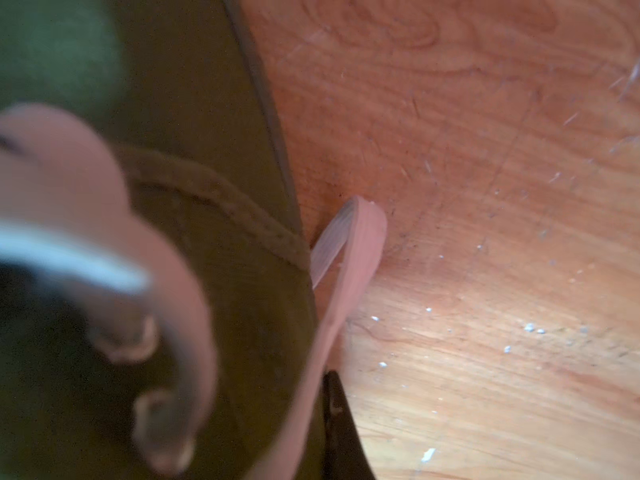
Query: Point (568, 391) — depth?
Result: around 14.5 cm
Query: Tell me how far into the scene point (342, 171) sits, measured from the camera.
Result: around 10.4 cm
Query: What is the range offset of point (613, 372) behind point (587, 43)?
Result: around 5.2 cm
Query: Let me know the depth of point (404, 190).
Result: around 10.6 cm
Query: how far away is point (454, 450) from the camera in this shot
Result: around 16.3 cm
